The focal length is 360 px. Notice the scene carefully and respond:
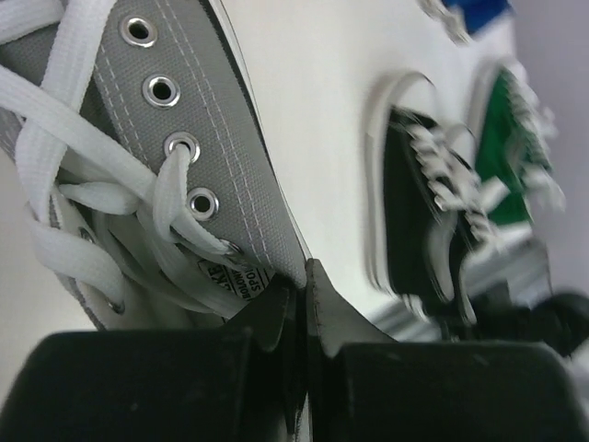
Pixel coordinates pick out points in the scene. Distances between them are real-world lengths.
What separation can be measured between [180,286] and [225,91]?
6.2 centimetres

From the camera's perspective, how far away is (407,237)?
370 mm

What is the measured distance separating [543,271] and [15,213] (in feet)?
2.794

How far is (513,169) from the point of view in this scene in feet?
1.594

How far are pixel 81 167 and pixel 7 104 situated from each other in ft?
0.068

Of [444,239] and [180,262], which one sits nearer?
[180,262]

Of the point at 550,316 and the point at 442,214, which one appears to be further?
the point at 550,316

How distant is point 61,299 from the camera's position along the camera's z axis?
0.738 ft

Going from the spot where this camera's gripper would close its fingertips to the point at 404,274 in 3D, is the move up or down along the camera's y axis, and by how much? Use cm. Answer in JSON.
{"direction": "down", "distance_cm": 3.6}

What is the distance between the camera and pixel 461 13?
0.490 metres

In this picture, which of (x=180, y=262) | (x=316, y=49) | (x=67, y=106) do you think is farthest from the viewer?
(x=316, y=49)

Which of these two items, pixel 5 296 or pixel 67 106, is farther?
pixel 5 296

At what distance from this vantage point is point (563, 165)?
2.226 ft

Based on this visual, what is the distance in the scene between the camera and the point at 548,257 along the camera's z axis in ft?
2.417

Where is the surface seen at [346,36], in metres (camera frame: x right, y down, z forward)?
(0.051, -0.200, 0.386)

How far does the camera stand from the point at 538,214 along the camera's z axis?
72.8 centimetres

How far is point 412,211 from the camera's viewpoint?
1.211ft

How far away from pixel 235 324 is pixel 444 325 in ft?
1.546

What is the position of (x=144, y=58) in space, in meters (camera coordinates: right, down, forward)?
(-0.041, -0.043, 0.094)

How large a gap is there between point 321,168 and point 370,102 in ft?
0.366

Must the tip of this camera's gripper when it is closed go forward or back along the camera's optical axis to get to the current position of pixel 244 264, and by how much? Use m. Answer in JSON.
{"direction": "back", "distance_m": 0.036}

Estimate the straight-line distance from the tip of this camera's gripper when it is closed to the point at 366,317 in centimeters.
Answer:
27.7

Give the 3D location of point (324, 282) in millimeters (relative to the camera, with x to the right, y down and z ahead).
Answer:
(8, 19, 114)

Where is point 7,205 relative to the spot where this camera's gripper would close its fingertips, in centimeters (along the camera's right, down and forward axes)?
(-17.3, -2.8, 6.0)

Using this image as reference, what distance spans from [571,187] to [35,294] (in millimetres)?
828

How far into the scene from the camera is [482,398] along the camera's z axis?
3.0 cm

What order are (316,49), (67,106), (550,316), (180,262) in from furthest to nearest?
(550,316) > (316,49) > (180,262) > (67,106)
